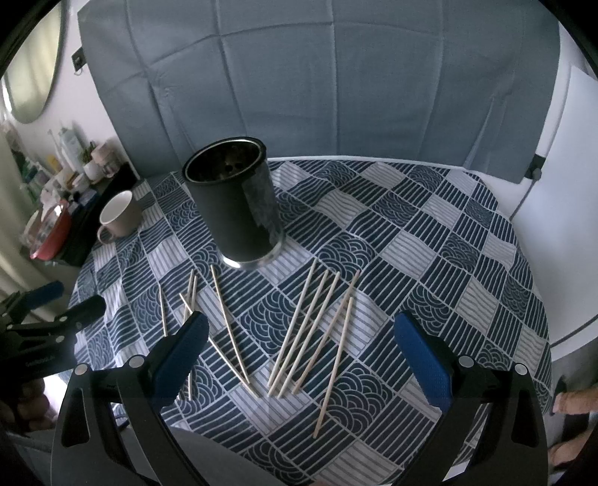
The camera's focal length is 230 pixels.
For this image, determine the depth of the surface at column 228, row 83. Answer in a sentence.
=> The surface at column 228, row 83 appears at a camera distance of 0.362 m.
Estimate the true distance between the surface at column 237, row 407 and the surface at column 248, row 387. Answer in a sentence.
=> The real-world distance between the surface at column 237, row 407 and the surface at column 248, row 387 is approximately 0.033 m.
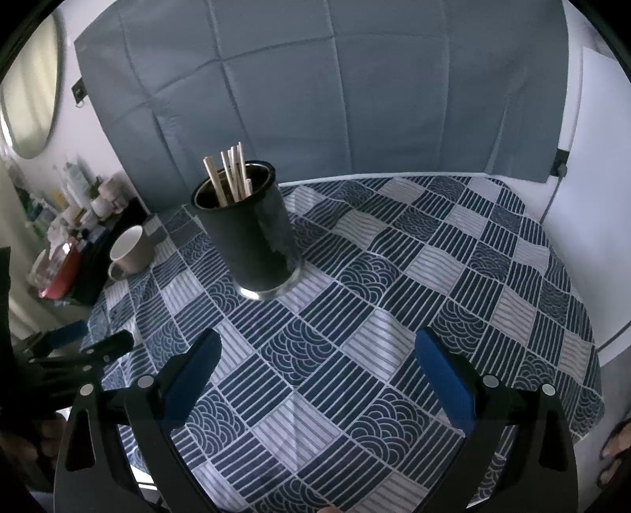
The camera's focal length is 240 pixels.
For this image, determine the depth of the surface at column 196, row 72. Answer in a sentence.
=> The surface at column 196, row 72 appears at a camera distance of 0.320 m.
Estimate the true distance between the surface at column 291, row 264 and the surface at column 357, row 156. Answer in a sentence.
=> The real-world distance between the surface at column 291, row 264 and the surface at column 357, row 156 is approximately 0.292 m.
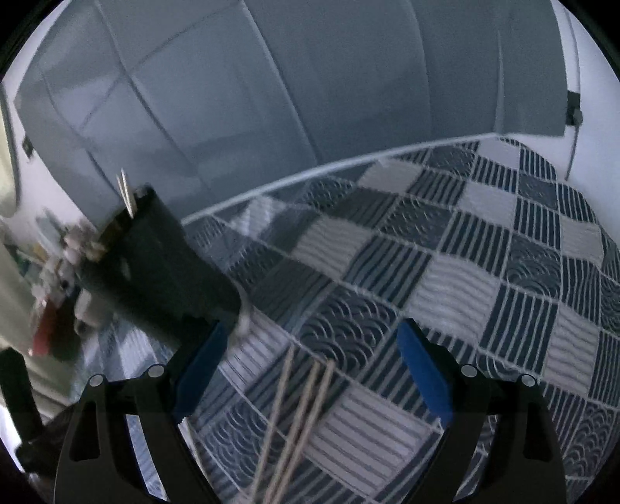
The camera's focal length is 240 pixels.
For this image, determine the depth of the surface at column 240, row 257. Answer in a sentence.
=> The surface at column 240, row 257 appears at a camera distance of 0.317 m.
Estimate the true distance between the surface at column 365, row 87 and the surface at column 391, row 232. Answer in a sentence.
=> The real-world distance between the surface at column 365, row 87 and the surface at column 391, row 232 is approximately 0.214 m.
